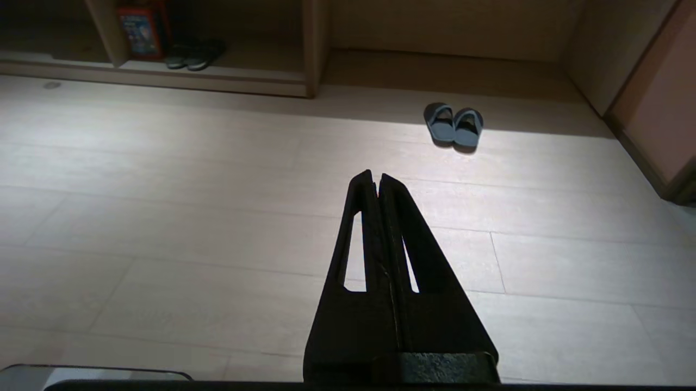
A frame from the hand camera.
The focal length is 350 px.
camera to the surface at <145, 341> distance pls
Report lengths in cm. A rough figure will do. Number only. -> 72
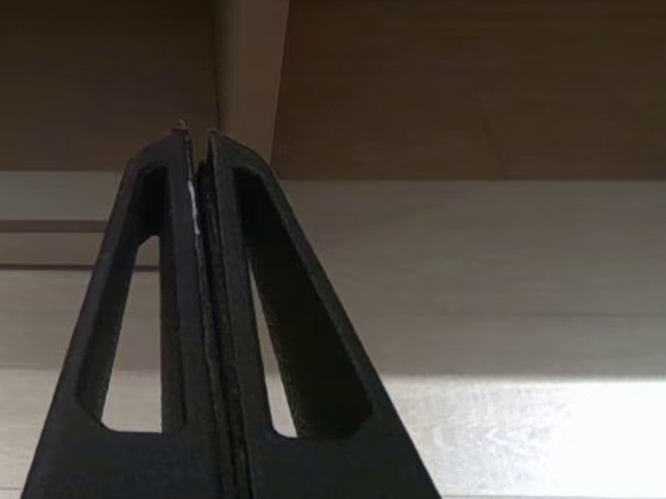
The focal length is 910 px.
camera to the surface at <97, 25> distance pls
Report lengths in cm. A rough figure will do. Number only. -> 109
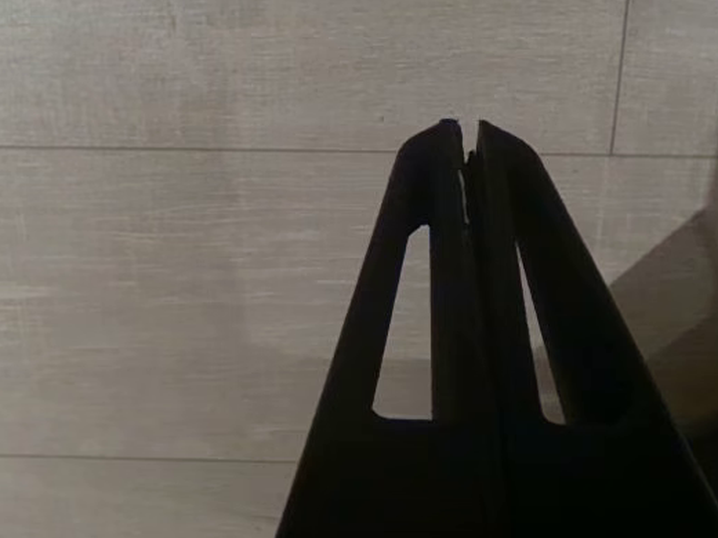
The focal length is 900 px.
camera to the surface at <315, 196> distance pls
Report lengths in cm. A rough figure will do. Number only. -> 46
